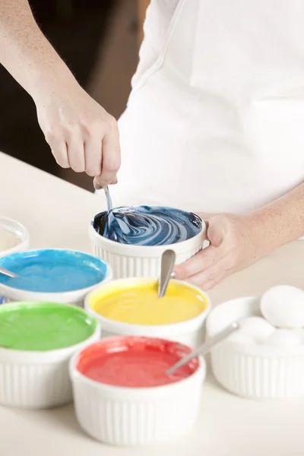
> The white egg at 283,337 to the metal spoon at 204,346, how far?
roughly 0.077 metres
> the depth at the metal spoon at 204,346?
roughly 0.953 metres
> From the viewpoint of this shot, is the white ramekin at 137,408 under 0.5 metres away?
nope
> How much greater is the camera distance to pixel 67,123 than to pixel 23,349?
roughly 0.205 metres
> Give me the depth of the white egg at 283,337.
roughly 0.991 metres
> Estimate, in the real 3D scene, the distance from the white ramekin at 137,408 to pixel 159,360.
roughly 0.060 metres
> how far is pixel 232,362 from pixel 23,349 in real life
roughly 0.169 metres
